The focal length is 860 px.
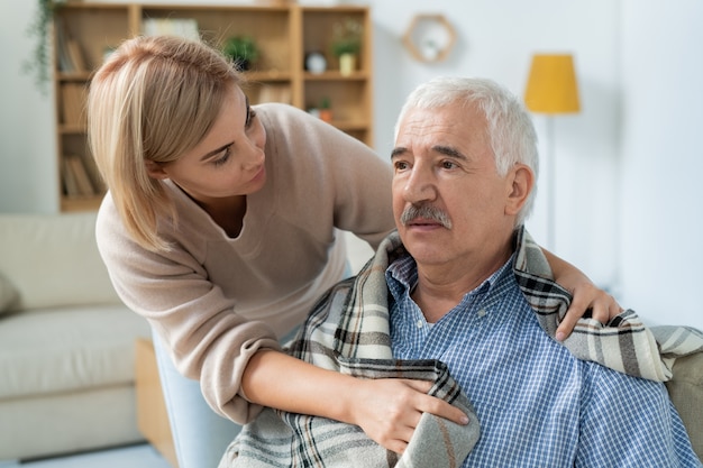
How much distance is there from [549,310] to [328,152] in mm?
615

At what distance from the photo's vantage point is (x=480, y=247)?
5.17 ft

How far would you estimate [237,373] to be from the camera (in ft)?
5.30

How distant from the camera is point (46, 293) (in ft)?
13.2

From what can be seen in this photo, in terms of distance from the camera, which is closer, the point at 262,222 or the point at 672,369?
the point at 672,369

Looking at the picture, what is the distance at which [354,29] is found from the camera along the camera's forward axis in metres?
5.41

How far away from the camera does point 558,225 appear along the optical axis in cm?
578

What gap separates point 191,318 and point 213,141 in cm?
37

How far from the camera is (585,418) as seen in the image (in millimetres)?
1364

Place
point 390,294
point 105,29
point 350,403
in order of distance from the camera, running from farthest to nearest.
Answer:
point 105,29 → point 390,294 → point 350,403

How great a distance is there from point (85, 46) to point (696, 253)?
144 inches

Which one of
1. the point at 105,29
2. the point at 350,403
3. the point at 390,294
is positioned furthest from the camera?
the point at 105,29

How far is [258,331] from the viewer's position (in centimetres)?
170

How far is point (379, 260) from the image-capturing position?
1.69 meters

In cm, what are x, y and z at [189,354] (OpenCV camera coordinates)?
(-32, 24, 171)

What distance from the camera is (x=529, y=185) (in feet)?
5.23

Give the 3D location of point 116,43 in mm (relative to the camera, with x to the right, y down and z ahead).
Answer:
(-1370, -1112, 5023)

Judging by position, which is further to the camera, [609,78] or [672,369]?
[609,78]

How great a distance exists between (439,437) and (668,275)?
13.2 ft

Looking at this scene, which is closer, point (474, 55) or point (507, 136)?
point (507, 136)

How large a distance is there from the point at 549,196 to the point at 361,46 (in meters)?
1.57

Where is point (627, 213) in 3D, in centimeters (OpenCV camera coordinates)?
(178, -13, 557)

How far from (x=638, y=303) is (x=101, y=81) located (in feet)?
14.6
